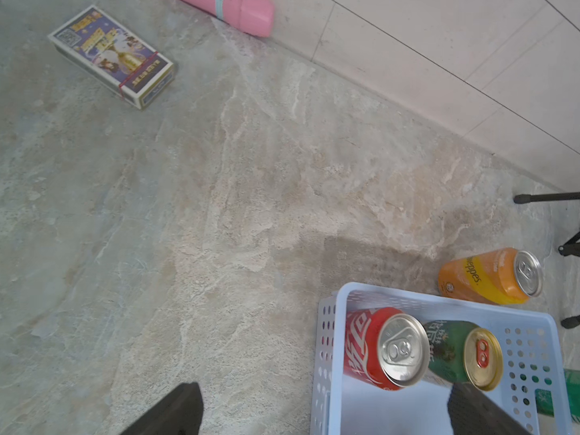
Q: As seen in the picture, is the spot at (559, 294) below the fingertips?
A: no
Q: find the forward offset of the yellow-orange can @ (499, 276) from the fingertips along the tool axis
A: ~19.8 centimetres
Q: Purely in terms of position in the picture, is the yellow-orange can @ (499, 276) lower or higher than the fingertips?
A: higher
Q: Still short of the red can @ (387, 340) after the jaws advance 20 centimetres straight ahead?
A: no
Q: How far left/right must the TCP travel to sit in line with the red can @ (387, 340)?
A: 4.9 centimetres to the right
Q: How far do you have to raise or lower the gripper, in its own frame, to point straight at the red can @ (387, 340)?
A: 7.8 centimetres down
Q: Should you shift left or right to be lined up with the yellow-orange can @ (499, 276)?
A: right
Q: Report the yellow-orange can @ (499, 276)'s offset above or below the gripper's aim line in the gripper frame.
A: 8.9 centimetres down
